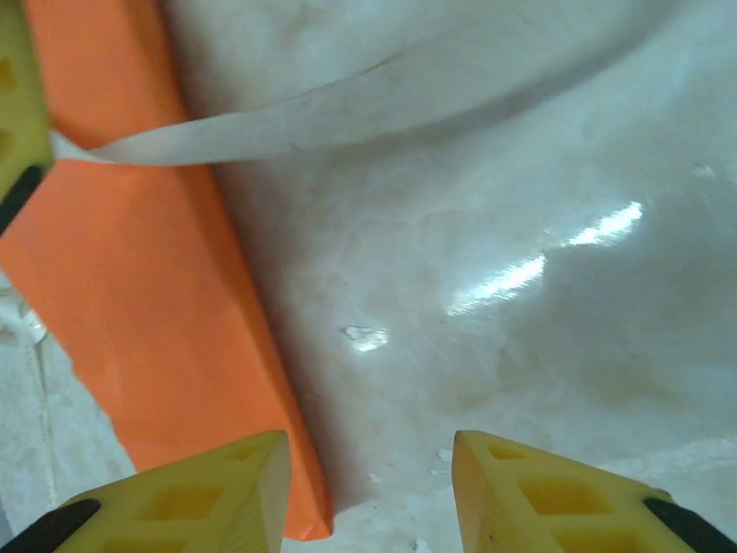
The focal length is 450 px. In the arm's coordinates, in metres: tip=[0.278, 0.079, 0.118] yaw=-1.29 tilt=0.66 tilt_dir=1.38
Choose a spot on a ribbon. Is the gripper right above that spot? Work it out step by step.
Ribbon: pixel (347, 104)
Where the gripper would land: (522, 332)
Offset right in the picture: about -0.084 m
Offset up in the picture: about 0.096 m
Picture right, in the arm's axes = (cos(yaw), sin(yaw)) = (cos(-1.29), sin(-1.29)) = (0.277, -0.961)
Picture up, in the arm's axes = (-sin(yaw), cos(yaw)) = (0.961, 0.277)
Move = offset right * picture right + offset up * picture up = -0.084 * (0.277, -0.961) + 0.096 * (0.961, 0.277) = (0.069, 0.107) m
Target = tip + move = (0.278, 0.079) + (0.069, 0.107) = (0.347, 0.186) m
Length of the move = sqrt(0.069^2 + 0.107^2) = 0.127 m
Lined up (within 0.02 m)? 0.127 >= 0.02, so no
